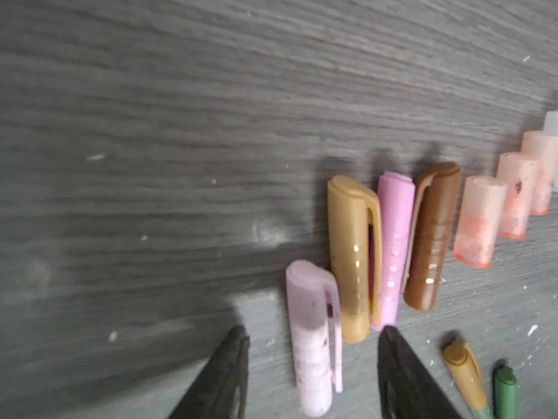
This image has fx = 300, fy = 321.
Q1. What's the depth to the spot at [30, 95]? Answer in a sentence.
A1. The distance from the camera to the spot at [30, 95] is 0.06 metres.

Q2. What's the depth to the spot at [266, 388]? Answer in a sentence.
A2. The distance from the camera to the spot at [266, 388] is 0.12 metres.

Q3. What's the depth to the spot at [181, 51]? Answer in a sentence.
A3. The distance from the camera to the spot at [181, 51] is 0.07 metres.

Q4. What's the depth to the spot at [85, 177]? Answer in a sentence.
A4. The distance from the camera to the spot at [85, 177] is 0.07 metres.

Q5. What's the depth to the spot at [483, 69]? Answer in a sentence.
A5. The distance from the camera to the spot at [483, 69] is 0.10 metres.

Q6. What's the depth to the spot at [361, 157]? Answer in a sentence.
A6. The distance from the camera to the spot at [361, 157] is 0.10 metres.

